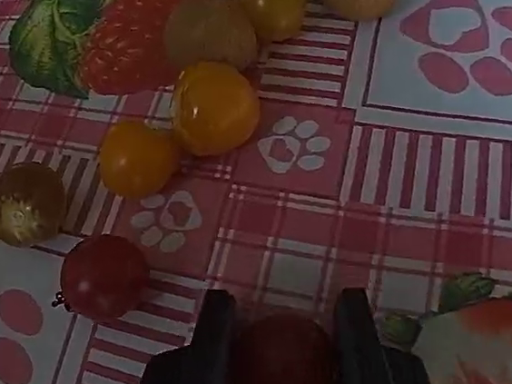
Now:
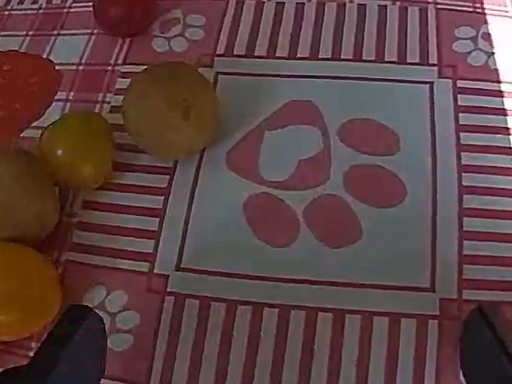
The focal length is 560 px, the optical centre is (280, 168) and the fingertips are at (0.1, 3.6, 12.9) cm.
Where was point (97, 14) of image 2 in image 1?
out of view
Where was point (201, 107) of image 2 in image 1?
out of view
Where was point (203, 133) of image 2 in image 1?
[387, 0]
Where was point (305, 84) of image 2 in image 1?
out of view
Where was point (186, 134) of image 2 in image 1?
out of view
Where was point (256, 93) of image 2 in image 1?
out of view
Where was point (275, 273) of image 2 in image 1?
[450, 111]
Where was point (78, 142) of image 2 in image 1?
out of view
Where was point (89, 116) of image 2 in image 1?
out of view
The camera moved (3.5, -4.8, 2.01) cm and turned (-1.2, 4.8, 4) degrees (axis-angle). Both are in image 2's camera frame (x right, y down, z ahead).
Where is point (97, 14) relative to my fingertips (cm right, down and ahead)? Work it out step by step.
In image 1: out of view, so can't triangulate
Estimated depth: about 16.8 cm
Right of the camera: about -5.9 cm
Down from the camera: about -4.9 cm
From the fingertips = (right, down, depth) - fingertips = (-5.9, -4.9, 16.8) - (0.1, 3.6, 12.9) = (-6.0, -8.5, 3.9) cm
Between the fingers? no
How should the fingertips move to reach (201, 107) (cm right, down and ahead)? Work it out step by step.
In image 1: out of view, so can't triangulate
Estimated depth: about 13.9 cm
Right of the camera = (x - centre x) * depth / focal length = (201 - 280) * 13.9 / 560 = -2.0 cm
Down from the camera = (y - centre y) * depth / focal length = (107 - 168) * 13.9 / 560 = -1.5 cm
From the fingertips = (right, down, depth) - fingertips = (-2.0, -1.5, 13.9) - (0.1, 3.6, 12.9) = (-2.1, -5.1, 1.0) cm
Between the fingers? no
